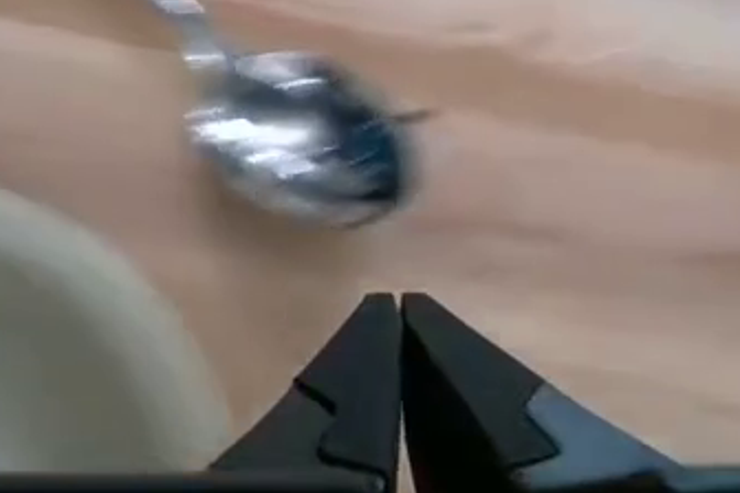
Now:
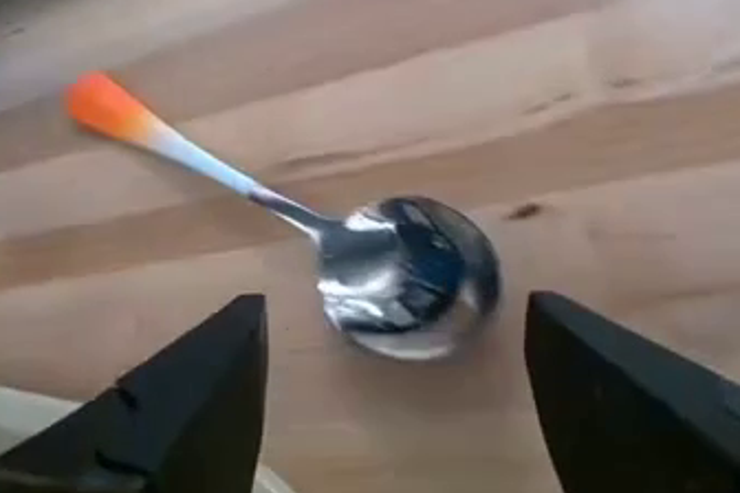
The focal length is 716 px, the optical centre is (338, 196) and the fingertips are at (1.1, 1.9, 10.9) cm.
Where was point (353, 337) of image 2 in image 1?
[222, 174]
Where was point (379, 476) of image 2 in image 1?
[221, 305]
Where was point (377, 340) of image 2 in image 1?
[262, 186]
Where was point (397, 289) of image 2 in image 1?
[315, 150]
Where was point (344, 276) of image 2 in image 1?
[256, 118]
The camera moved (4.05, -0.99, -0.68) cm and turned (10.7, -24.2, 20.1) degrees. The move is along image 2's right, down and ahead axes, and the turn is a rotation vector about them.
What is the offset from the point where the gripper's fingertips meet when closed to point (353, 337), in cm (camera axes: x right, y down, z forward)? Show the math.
Same point in image 1: (222, 174)
Lens distortion: small
Without the rotation = (222, 174) rotated by (-10.7, 24.2, -20.1) degrees = (549, 297)
Shift in x = 549 - 353 = 196 px
Pixels from centre = 549 - 338 = 211 px
Depth = (focal length × move right - pixels from centre × move ahead) / shift = (716 × 4.05 - 211 × (-0.68)) / 196 = (2899.8 - (-143.48)) / 196 = 3043.28 / 196 = 15.5 cm
Right of the camera = (x - centre x) × depth / focal length = (353 - 338) × 15.5 / 716 = 0.3 cm
Down from the camera = (y - centre y) × depth / focal length = (337 - 196) × 15.5 / 716 = 3.1 cm
From the fingertips = (right, down, depth) - fingertips = (0.3, 3.1, 15.5) - (1.1, 1.9, 10.9) = (-0.8, 1.2, 4.6) cm
Between the fingers? no
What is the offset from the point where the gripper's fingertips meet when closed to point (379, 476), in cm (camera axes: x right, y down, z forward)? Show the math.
Same point in image 1: (221, 305)
Lens distortion: small
Without the rotation = (221, 305) rotated by (-10.7, 24.2, -20.1) degrees = (600, 434)
Shift in x = 600 - 379 = 221 px
Pixels from centre = 600 - 338 = 262 px
Depth = (focal length × move right - pixels from centre × move ahead) / shift = (716 × 4.05 - 262 × (-0.68)) / 221 = (2899.8 - (-178.16)) / 221 = 3077.96 / 221 = 13.9 cm
Right of the camera = (x - centre x) × depth / focal length = (379 - 338) × 13.9 / 716 = 0.8 cm
Down from the camera = (y - centre y) × depth / focal length = (476 - 196) × 13.9 / 716 = 5.4 cm
From the fingertips = (right, down, depth) - fingertips = (0.8, 5.4, 13.9) - (1.1, 1.9, 10.9) = (-0.3, 3.5, 3.0) cm
Between the fingers? no
